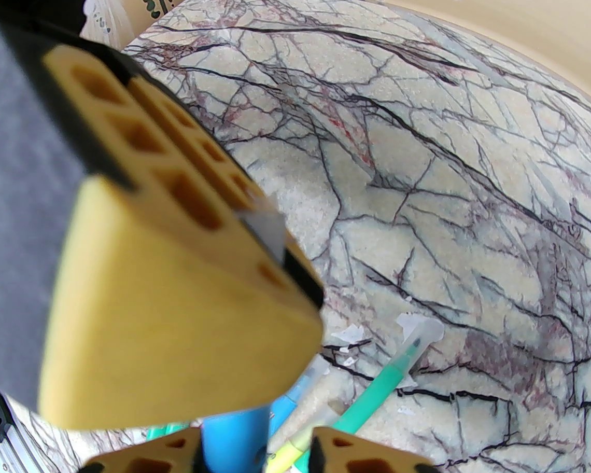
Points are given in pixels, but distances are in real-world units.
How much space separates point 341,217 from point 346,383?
12.6 centimetres

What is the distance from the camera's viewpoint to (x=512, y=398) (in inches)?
7.48

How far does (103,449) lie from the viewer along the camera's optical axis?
22.2 cm

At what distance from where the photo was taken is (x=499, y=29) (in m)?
0.335

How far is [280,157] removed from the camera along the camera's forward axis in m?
0.310

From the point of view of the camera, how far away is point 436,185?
270mm

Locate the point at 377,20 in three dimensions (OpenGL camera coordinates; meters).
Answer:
(0.115, 0.283, -0.381)

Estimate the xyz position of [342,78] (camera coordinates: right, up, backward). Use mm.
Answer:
(53, 167, -340)

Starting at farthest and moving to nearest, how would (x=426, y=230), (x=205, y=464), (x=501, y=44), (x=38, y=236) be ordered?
(x=501, y=44) → (x=426, y=230) → (x=205, y=464) → (x=38, y=236)

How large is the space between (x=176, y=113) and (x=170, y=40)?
50.3cm

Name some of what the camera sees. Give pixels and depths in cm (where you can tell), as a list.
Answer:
- blue barrel (234, 451): 6.6 cm
- clear cap (423, 334)

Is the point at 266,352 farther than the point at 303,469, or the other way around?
the point at 303,469

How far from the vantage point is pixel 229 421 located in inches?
2.42

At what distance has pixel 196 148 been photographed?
0.062 metres

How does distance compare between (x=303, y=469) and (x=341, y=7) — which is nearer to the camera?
(x=303, y=469)

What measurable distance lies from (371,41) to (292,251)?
393 millimetres

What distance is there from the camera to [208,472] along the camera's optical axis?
0.069m

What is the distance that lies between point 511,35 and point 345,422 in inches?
19.17
